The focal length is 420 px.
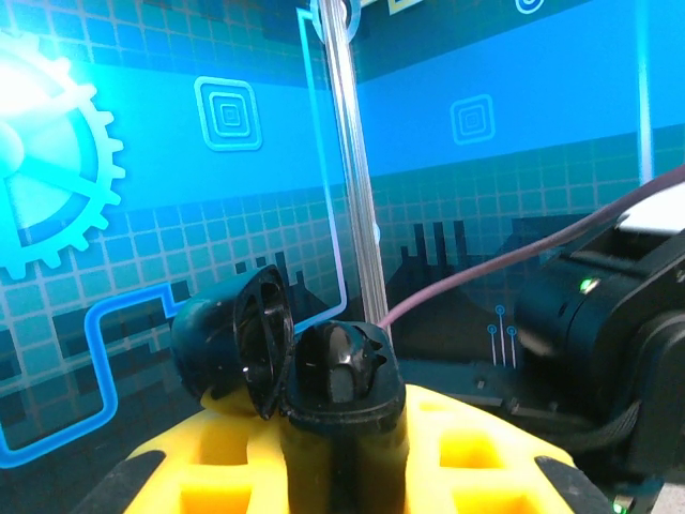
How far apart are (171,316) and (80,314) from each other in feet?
0.39

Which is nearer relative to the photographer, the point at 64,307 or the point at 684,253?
the point at 684,253

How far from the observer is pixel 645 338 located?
0.475ft

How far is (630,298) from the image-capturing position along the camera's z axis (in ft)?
0.48

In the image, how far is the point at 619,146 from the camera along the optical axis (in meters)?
0.59

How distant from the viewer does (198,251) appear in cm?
63.1

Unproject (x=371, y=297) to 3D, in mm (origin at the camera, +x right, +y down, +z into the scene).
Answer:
(65, 89, 916)

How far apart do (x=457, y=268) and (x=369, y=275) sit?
19.5cm

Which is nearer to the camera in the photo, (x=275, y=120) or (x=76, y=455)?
(x=76, y=455)

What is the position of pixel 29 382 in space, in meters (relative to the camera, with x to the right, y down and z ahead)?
(-0.354, 0.143, 0.466)

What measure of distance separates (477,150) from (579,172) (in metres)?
0.17

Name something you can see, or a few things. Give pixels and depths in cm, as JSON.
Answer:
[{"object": "blue back wall", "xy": [482, 214], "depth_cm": 74.6}]

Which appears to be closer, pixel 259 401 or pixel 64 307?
pixel 259 401

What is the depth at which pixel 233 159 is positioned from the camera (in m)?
0.68

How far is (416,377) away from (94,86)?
0.56m

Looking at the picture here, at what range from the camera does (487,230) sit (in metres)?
0.75

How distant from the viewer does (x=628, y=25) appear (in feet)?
1.83

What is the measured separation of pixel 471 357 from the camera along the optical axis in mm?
822
